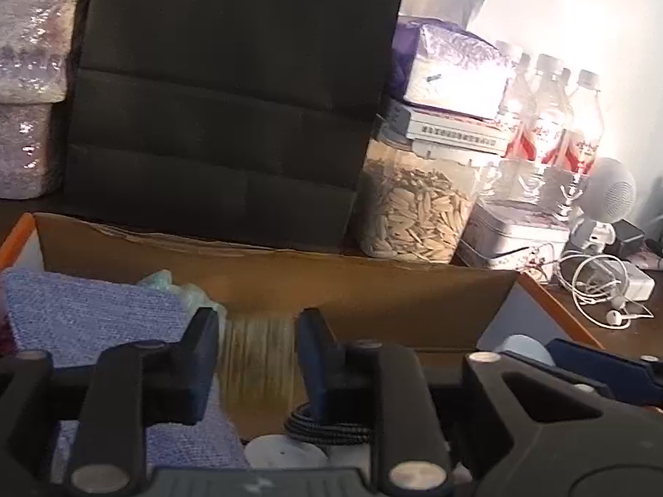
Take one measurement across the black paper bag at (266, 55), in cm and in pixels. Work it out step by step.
True size: about 25.4 cm
Opposite edges: (86, 20), (383, 79)
Apparent size = sqrt((383 - 86)^2 + (79 - 20)^2) = 303 px
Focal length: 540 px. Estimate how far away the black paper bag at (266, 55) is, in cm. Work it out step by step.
Distance from the camera = focal length * true size / apparent size = 540 * 25.4 / 303 = 45.3 cm
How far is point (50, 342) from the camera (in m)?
0.182
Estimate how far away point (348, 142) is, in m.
0.464
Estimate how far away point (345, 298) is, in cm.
33.9
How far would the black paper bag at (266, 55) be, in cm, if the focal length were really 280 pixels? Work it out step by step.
Distance from the camera = focal length * true size / apparent size = 280 * 25.4 / 303 = 23.5 cm
